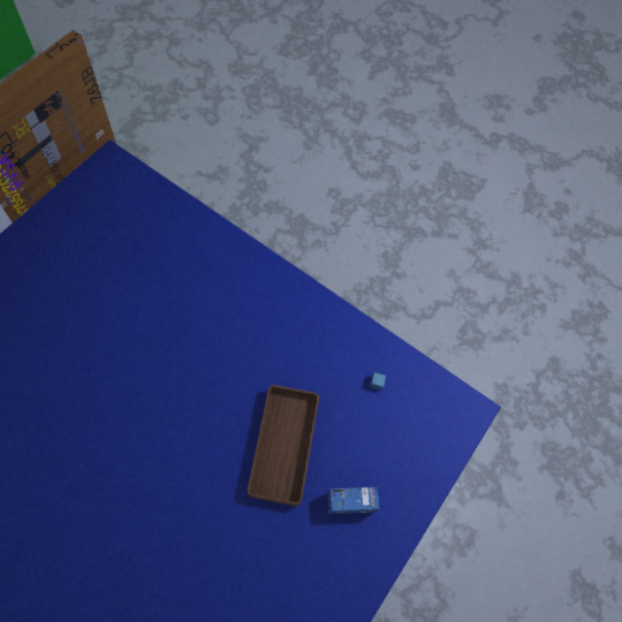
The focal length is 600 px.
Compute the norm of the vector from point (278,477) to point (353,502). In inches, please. around 4.7 inches
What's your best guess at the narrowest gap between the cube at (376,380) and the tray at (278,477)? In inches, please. around 3.4 inches
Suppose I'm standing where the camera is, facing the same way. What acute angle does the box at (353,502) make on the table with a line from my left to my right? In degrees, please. around 3°
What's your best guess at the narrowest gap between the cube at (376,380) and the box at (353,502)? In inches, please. around 6.2 inches
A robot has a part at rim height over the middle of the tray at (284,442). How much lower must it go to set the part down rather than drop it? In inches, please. around 0.8 inches
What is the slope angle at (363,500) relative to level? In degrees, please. around 0°
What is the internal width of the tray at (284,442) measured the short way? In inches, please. around 2.9 inches
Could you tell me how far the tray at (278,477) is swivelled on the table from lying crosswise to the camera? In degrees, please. around 80°
